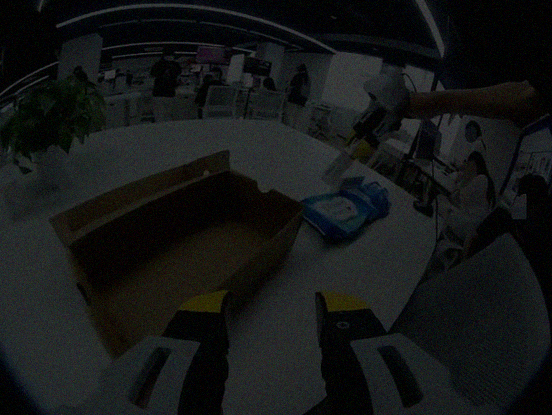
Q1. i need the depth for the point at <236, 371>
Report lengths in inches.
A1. I'd estimate 6.2 inches.

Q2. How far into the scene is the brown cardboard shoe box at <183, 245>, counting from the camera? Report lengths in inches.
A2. That's 11.3 inches.

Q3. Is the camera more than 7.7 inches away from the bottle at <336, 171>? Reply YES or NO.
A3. YES.

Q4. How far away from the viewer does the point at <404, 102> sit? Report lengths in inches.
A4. 10.9 inches from the camera.

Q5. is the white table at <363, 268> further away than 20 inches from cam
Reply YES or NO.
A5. NO.

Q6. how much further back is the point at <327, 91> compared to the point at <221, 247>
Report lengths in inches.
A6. The point at <327, 91> is 180.8 inches farther back.

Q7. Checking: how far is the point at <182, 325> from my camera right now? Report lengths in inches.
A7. 2.8 inches, roughly.

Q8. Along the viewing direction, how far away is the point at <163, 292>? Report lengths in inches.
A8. It's roughly 8.4 inches from the lens.

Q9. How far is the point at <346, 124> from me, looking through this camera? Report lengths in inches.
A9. Estimated at 183.4 inches.

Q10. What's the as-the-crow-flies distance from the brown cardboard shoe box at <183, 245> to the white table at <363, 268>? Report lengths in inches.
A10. They're about 12.1 inches apart.

